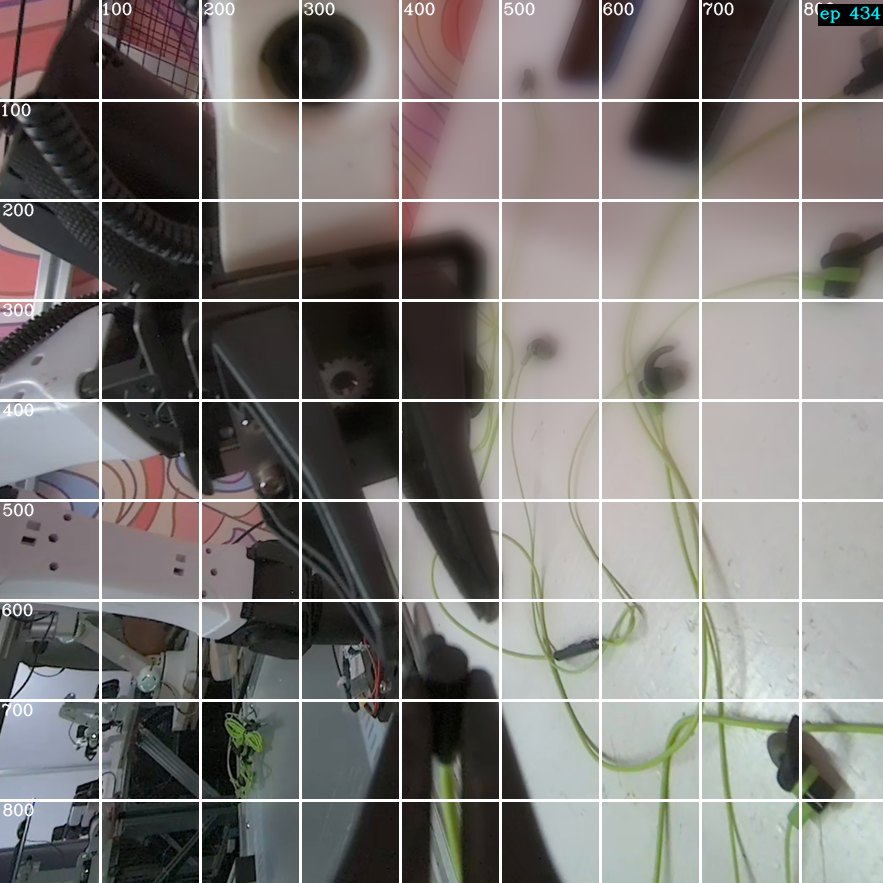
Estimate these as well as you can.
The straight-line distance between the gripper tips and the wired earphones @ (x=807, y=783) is 19.2 cm.
